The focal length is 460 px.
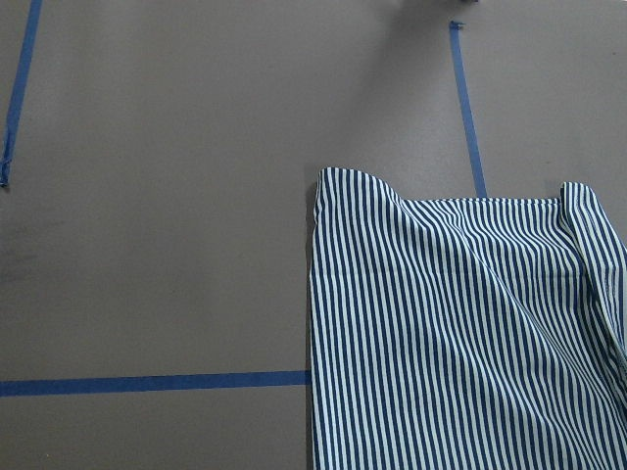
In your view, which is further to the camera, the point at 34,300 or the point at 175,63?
the point at 175,63

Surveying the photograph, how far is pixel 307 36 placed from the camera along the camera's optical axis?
17.37 inches

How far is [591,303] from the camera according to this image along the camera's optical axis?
1.261ft

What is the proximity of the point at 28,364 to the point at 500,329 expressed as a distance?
0.350m

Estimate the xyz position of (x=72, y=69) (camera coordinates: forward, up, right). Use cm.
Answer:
(39.4, 14.7, -21.0)

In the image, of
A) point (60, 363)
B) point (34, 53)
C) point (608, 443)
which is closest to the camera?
point (60, 363)

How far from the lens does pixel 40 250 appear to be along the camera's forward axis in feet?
1.118

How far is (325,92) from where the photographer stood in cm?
42.3

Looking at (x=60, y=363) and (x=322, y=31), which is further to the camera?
(x=322, y=31)

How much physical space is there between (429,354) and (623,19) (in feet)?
1.502

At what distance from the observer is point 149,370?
0.324 metres

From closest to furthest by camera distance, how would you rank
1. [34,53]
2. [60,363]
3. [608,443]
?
[60,363]
[608,443]
[34,53]

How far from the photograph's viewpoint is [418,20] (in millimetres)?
468

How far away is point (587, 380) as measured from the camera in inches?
14.28

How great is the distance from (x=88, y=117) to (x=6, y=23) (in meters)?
0.124

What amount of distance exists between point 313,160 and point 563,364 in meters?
0.263

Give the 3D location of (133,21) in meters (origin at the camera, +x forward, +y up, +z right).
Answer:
(0.419, 0.200, -0.166)

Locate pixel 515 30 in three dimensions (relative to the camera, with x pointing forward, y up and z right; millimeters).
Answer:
(482, 220, 214)

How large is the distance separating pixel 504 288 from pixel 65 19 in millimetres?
449

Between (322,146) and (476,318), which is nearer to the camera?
(476,318)

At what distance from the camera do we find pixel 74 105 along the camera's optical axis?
0.383 meters

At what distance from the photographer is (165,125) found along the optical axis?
38.9cm

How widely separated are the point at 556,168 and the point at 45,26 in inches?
19.15
